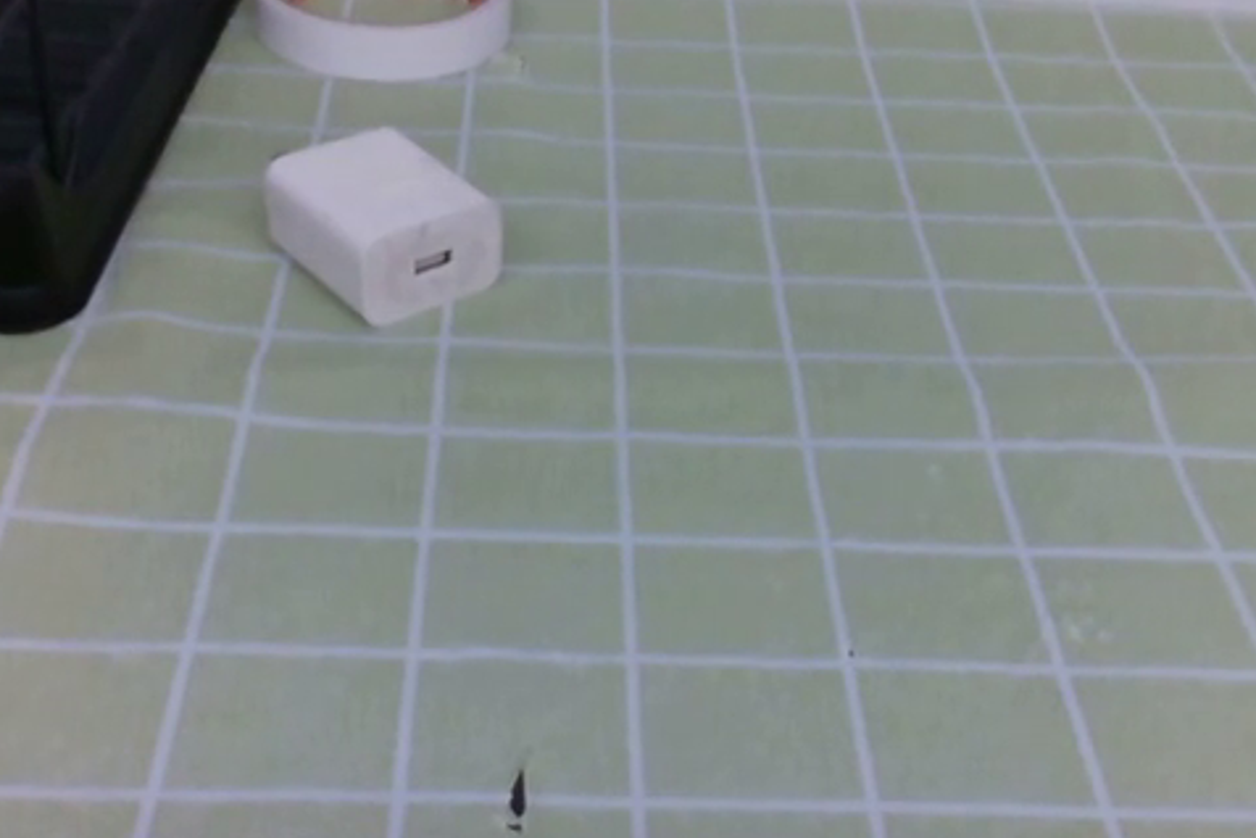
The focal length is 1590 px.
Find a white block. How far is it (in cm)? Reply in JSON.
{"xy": [369, 212], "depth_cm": 45.5}
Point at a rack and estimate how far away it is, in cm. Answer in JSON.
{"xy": [6, 27], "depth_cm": 52.5}
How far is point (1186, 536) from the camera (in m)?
0.420
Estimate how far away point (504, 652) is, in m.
0.369
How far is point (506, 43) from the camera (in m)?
0.608
